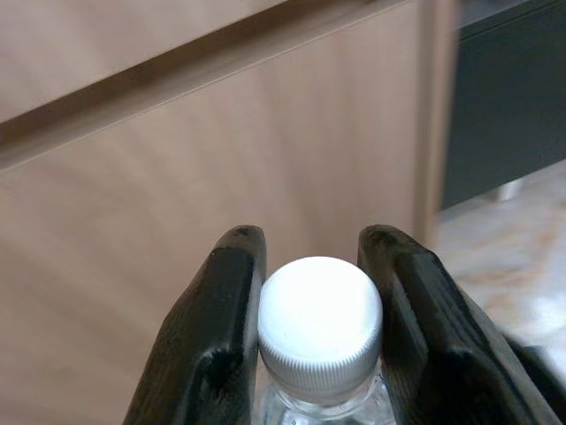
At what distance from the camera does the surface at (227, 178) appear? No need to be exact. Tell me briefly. The depth of the surface at (227, 178) is 0.23 m.
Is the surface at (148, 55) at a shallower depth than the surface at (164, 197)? yep
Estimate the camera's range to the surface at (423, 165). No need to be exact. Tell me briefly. The distance between the lens and the surface at (423, 165) is 0.30 m.
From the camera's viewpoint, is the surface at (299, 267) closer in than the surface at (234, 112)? yep
